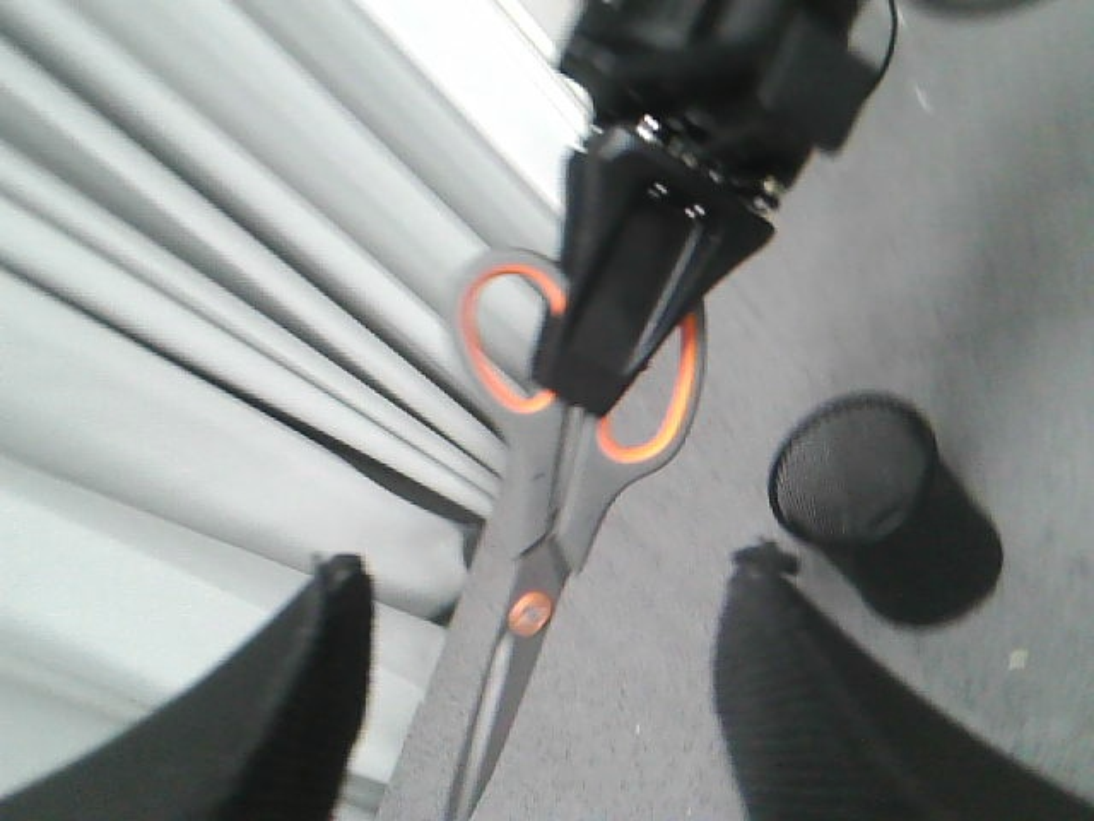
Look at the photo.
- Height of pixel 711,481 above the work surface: 0.000 m
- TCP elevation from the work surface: 0.355 m
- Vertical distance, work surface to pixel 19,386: 0.367 m
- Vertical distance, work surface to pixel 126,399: 0.310 m
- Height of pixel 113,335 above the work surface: 0.343 m
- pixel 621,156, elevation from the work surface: 0.347 m
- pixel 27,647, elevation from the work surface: 0.275 m
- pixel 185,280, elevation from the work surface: 0.330 m
